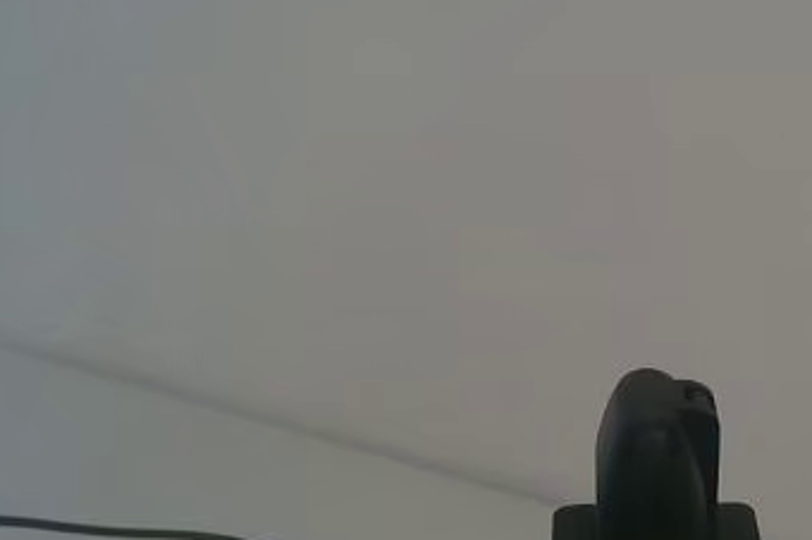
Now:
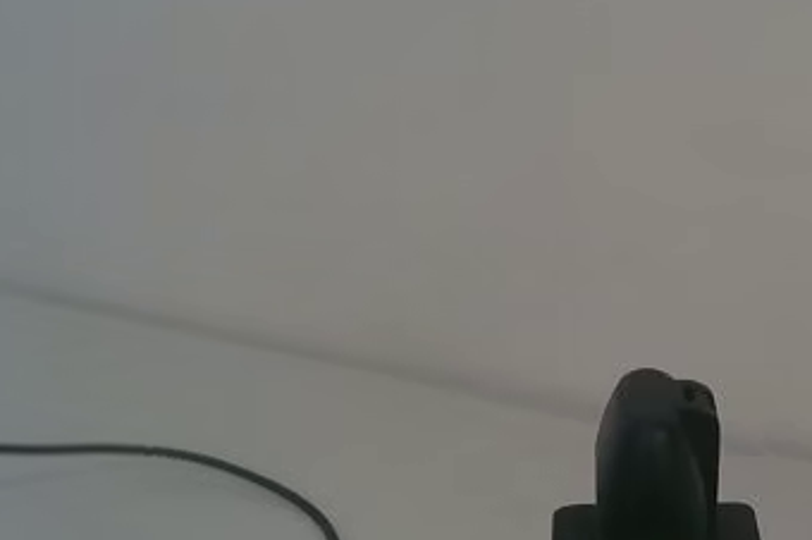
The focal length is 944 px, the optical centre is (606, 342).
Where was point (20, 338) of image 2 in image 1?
[101, 423]
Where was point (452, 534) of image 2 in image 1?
out of view
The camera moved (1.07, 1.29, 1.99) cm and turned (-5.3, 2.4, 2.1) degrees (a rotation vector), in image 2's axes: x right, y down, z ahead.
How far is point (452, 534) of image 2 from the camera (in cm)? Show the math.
Same point in image 1: out of view, so can't triangulate
Estimated depth ≈ 45.1 cm
